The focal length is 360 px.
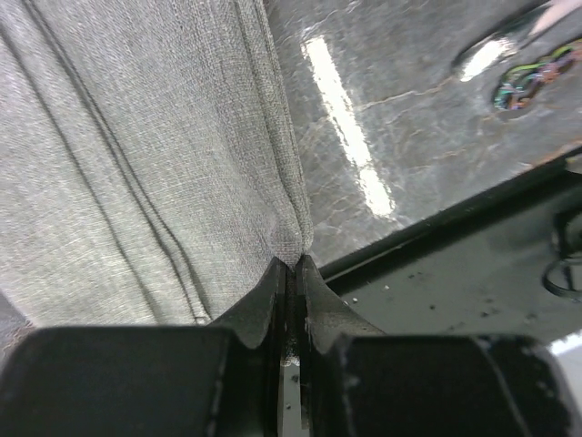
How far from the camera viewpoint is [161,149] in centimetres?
16.4

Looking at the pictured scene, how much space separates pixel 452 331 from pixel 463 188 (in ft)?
0.325

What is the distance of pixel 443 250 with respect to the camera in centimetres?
20.9

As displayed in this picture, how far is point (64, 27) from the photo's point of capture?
13.5 centimetres

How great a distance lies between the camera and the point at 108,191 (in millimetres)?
167

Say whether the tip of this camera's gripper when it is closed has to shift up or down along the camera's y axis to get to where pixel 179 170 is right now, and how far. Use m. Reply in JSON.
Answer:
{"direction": "up", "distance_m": 0.042}

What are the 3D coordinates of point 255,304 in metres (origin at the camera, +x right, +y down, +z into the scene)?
(-0.011, 0.022, 0.095)

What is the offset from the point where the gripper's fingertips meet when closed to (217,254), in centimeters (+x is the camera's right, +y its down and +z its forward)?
(-4.0, -0.1, 3.8)

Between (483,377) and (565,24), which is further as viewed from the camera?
(565,24)

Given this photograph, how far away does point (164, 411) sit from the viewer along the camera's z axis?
0.029 metres

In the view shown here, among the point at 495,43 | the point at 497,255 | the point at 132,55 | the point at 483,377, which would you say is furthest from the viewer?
the point at 497,255

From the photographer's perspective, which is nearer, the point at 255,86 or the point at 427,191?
the point at 255,86

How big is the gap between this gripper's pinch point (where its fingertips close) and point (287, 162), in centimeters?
5.0

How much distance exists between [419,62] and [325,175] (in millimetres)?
68

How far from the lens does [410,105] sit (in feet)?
0.563

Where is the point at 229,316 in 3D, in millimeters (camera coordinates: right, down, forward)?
(-16, 23, 87)

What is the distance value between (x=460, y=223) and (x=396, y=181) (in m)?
0.053

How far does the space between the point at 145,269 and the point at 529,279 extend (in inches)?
9.02

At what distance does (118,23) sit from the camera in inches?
5.36

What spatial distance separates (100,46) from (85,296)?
0.125 m

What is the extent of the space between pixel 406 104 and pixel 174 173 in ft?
0.380

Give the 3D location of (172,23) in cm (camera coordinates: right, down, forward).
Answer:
(-4.9, -7.7, 13.9)

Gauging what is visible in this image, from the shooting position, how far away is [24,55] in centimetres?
13.7

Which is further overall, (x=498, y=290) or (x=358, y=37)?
(x=498, y=290)

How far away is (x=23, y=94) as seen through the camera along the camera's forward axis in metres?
0.142

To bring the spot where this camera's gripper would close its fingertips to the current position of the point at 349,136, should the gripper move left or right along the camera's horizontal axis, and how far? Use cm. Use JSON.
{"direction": "right", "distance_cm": 2.8}

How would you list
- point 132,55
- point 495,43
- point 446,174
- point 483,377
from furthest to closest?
1. point 446,174
2. point 495,43
3. point 132,55
4. point 483,377
